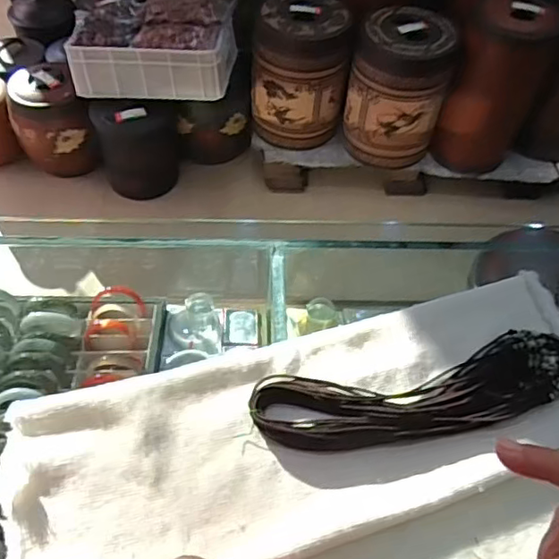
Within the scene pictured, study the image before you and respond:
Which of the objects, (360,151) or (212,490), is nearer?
(212,490)

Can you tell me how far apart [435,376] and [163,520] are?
29.1 cm

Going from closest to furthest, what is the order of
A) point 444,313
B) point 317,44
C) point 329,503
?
point 329,503, point 444,313, point 317,44

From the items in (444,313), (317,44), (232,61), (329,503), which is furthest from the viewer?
(232,61)

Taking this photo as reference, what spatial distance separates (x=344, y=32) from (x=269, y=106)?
0.320 meters

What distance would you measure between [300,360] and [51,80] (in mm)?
1585

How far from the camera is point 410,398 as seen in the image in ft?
1.810

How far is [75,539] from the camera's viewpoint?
1.527 ft

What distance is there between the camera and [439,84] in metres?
1.584

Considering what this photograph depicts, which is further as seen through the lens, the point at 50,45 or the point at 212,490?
the point at 50,45

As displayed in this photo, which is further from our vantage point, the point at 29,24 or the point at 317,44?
the point at 29,24

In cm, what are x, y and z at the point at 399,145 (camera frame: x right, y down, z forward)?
(38.0, -42.6, 180.4)

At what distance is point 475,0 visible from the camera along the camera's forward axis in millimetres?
1548

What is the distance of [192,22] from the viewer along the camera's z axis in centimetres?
159.6

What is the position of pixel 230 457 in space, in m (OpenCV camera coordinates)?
(-0.045, 0.161, 0.512)

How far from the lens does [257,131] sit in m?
1.922

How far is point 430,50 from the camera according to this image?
5.159 ft

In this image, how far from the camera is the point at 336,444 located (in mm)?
512

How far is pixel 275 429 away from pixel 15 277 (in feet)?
4.908

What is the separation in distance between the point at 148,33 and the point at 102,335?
119.1cm

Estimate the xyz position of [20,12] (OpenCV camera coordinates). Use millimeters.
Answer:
(-948, -977, 2063)

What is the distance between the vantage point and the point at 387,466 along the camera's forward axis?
50.8cm

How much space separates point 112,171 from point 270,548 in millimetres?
1640
